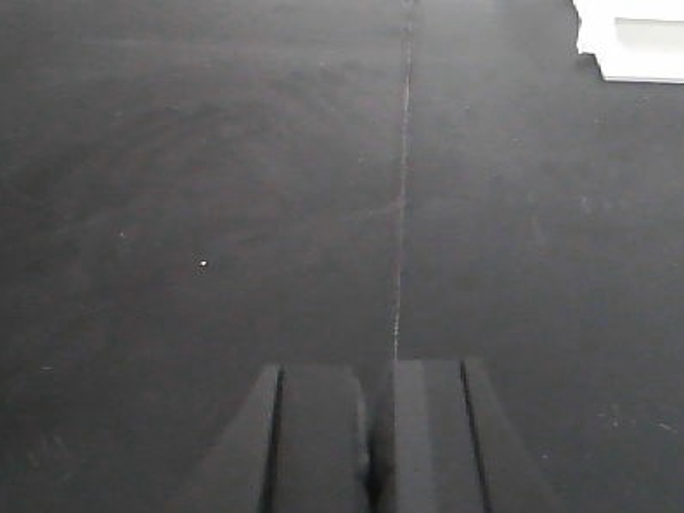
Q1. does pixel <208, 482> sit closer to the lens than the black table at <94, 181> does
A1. yes

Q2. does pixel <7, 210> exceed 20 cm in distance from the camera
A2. yes

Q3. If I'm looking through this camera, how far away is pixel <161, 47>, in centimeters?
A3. The camera is 62.6 cm from pixel <161, 47>.

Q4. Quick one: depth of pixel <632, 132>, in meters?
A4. About 0.521 m from the camera.

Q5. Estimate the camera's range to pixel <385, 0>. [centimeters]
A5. It's roughly 72.0 cm from the lens.

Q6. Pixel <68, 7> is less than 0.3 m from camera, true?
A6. no

